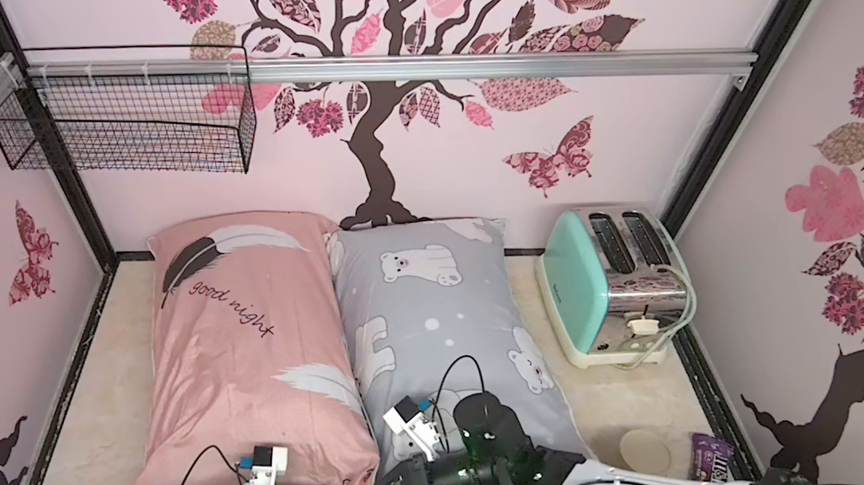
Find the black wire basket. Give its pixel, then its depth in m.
(135, 114), 0.978 m
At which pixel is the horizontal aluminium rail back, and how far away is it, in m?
(148, 67), 0.927 m
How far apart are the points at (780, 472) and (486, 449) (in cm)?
27.4
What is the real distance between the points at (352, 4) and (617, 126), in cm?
54.6
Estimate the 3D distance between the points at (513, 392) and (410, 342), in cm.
17.0
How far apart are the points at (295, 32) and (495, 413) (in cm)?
67.1
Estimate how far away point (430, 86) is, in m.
1.010
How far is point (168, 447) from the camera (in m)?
0.829
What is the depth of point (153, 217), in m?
1.209
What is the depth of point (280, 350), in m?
0.896
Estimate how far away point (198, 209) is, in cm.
120.6
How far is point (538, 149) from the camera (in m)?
1.126
